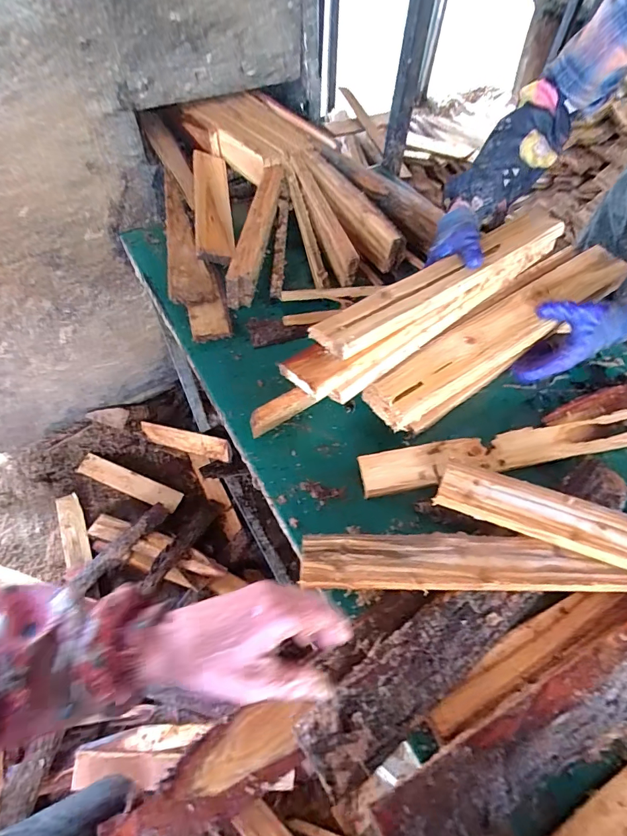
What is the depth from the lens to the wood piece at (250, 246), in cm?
81.4
